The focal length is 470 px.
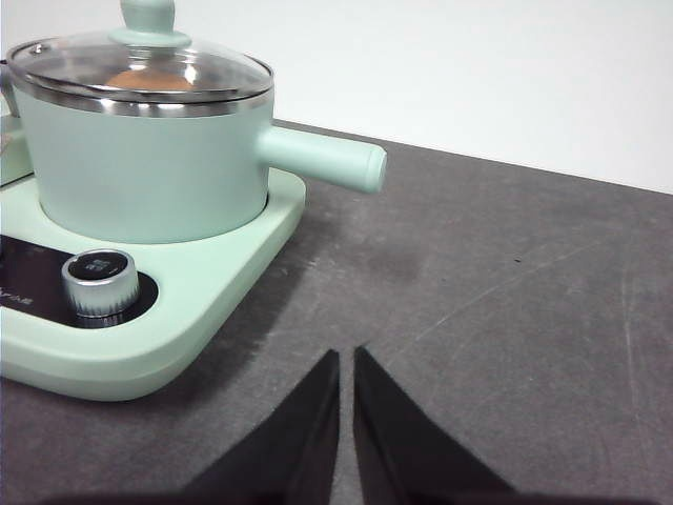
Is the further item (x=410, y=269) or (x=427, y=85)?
(x=427, y=85)

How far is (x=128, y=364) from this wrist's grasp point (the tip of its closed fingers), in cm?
13.7

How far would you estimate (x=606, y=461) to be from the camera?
10.34 inches

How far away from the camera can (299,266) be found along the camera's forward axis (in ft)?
1.29

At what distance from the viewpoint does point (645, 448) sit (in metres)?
0.27

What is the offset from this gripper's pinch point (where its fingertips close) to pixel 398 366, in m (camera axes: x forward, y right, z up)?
(0.183, 0.033, -0.045)

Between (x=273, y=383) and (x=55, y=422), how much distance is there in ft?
0.37

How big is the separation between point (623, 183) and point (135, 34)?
0.65m

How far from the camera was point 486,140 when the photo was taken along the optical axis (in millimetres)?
689

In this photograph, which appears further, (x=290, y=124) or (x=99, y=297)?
(x=290, y=124)

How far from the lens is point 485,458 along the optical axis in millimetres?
255

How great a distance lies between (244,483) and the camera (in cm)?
6.8

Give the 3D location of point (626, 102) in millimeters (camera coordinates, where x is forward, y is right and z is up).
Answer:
(623, 368, 194)

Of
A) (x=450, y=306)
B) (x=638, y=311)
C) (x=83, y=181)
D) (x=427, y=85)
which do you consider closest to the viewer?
(x=83, y=181)

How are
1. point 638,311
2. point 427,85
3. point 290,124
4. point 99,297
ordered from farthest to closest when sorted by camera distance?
point 290,124 → point 427,85 → point 638,311 → point 99,297

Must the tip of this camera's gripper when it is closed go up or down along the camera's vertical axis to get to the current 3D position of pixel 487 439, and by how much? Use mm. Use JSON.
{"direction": "down", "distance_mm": 76}

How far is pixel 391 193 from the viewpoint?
0.55 meters

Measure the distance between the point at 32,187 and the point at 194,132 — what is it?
15.0cm

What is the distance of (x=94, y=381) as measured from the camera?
213 millimetres

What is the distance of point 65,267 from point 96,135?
0.243 ft

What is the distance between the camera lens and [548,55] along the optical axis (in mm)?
619

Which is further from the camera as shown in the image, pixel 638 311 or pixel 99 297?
pixel 638 311

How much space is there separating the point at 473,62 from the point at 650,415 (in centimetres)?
49.9

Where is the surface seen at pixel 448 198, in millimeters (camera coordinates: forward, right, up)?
(554, 121, 62)

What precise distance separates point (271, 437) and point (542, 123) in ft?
2.23

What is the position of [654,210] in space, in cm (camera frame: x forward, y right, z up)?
(60.3, 39.2, 5.1)

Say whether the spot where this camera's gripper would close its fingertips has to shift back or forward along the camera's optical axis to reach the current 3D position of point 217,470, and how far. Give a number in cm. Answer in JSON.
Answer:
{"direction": "back", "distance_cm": 5.2}
